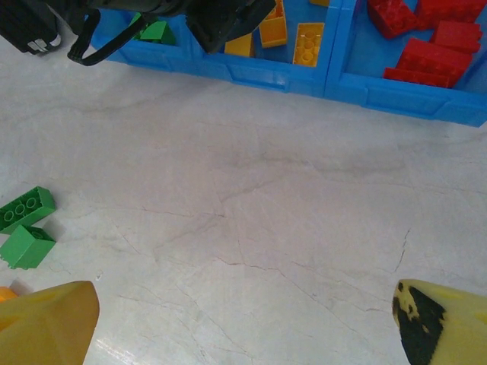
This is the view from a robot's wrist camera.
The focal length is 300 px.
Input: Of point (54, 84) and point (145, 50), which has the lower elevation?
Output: point (54, 84)
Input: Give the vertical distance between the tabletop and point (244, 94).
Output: ~0.0 centimeters
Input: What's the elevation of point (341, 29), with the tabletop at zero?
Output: ~9.4 centimeters
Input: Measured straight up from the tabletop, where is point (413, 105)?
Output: ~3.6 centimeters
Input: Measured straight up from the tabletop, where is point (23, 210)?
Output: ~2.2 centimeters
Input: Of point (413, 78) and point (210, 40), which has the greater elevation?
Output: point (210, 40)
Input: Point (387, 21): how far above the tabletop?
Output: ~2.2 centimeters
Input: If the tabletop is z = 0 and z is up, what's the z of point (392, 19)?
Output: ~2.2 centimeters
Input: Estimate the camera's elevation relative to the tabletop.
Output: ~31.9 centimeters
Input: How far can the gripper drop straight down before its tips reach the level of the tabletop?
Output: ~22.2 centimeters
